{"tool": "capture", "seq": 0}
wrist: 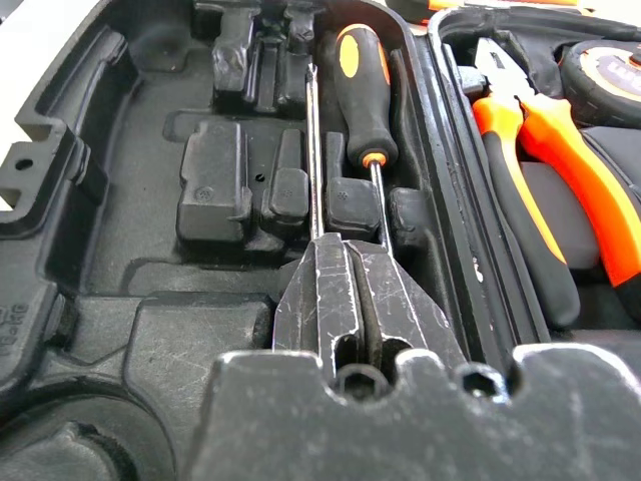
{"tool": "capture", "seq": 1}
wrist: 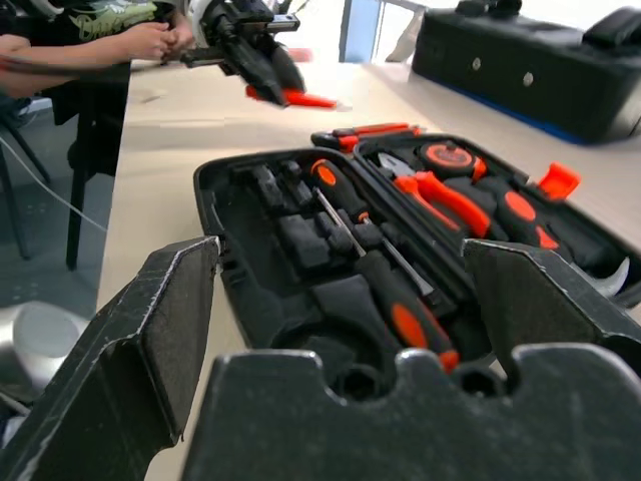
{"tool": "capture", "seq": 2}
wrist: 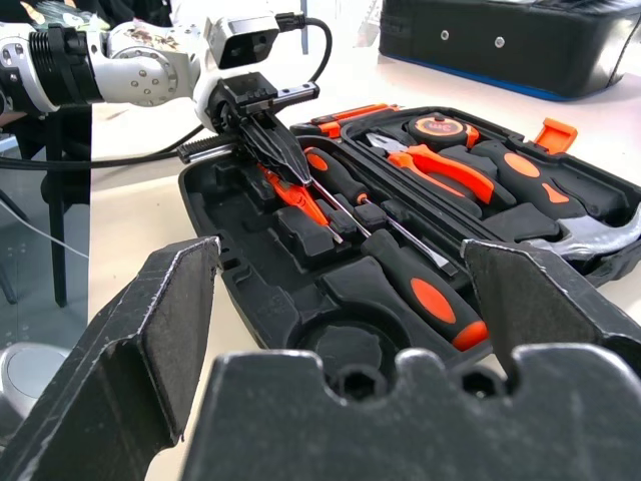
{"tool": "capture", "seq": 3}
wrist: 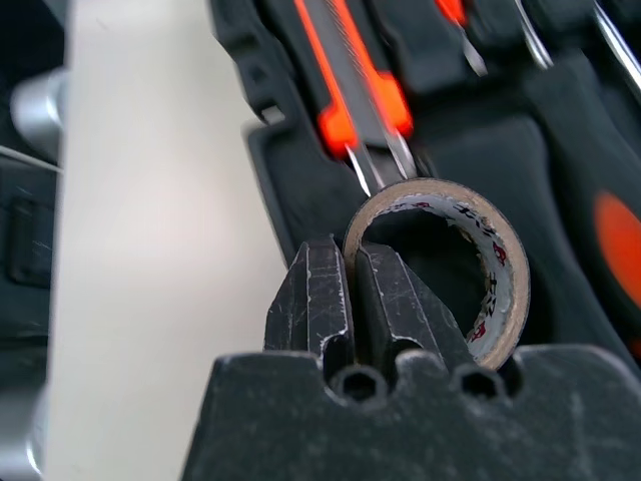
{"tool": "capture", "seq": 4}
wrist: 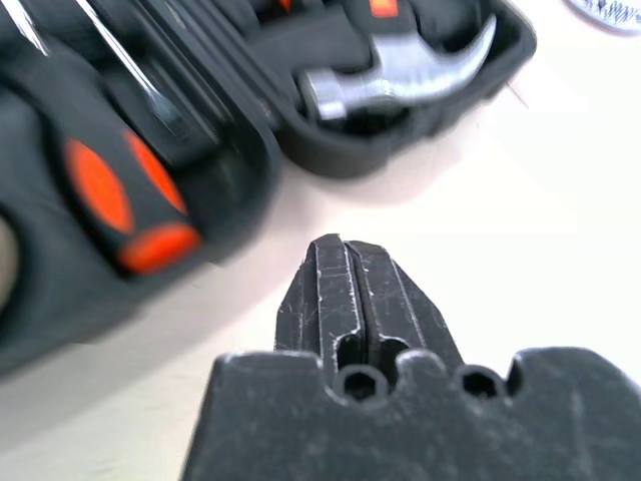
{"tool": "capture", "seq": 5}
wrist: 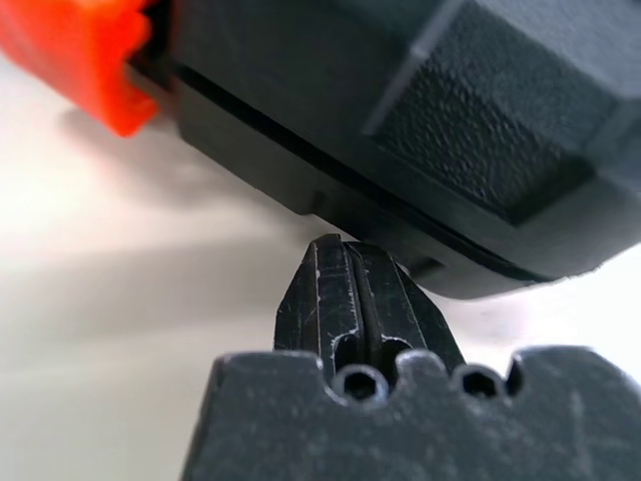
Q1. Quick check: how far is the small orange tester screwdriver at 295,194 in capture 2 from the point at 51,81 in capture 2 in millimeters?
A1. 216

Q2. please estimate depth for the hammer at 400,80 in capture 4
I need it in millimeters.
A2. 158

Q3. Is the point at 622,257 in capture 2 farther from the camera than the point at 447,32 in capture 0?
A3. Yes

